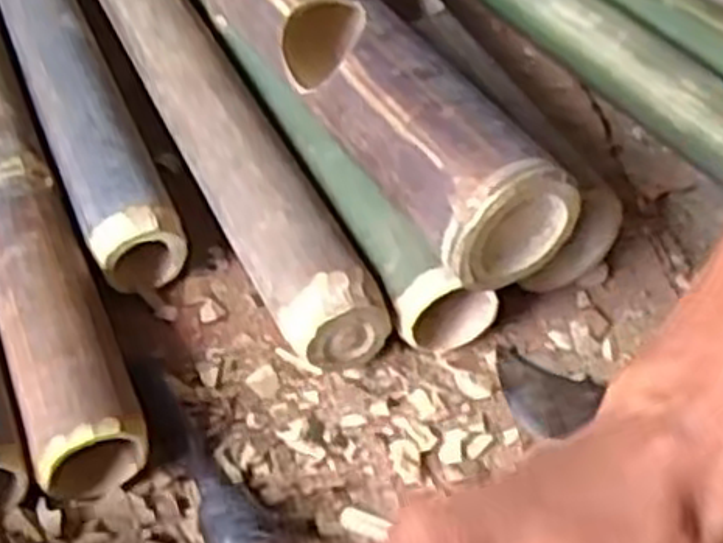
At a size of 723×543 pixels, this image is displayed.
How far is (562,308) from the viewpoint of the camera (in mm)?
652

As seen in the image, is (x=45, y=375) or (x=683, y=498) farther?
(x=45, y=375)

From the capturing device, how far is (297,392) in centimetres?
60.3

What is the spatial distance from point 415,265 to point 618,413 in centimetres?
29.8

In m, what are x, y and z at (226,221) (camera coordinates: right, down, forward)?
(-0.082, -0.030, 0.640)

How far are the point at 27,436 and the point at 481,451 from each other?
23.8 cm

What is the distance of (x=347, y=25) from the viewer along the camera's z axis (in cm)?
66.5

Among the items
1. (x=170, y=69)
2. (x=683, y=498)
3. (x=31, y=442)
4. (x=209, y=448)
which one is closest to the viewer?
(x=683, y=498)

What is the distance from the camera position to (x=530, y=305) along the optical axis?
649mm

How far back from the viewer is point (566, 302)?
0.654m

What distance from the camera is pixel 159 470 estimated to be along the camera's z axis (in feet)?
1.837

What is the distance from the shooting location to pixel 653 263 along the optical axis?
0.680 m

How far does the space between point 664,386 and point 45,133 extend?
1.639 ft

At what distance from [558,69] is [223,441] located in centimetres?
40.1

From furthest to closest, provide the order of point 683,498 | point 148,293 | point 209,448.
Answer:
point 148,293, point 209,448, point 683,498

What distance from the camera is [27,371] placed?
539mm

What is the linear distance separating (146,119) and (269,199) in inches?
6.64

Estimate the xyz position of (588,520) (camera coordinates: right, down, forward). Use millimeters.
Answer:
(57, 62, 274)

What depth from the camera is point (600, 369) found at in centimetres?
62.3

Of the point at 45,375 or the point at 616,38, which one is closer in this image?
the point at 45,375

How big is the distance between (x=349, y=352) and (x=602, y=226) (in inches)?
6.85

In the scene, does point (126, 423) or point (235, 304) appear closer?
point (126, 423)

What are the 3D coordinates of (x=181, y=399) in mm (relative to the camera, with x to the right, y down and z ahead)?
(-101, 71, 595)
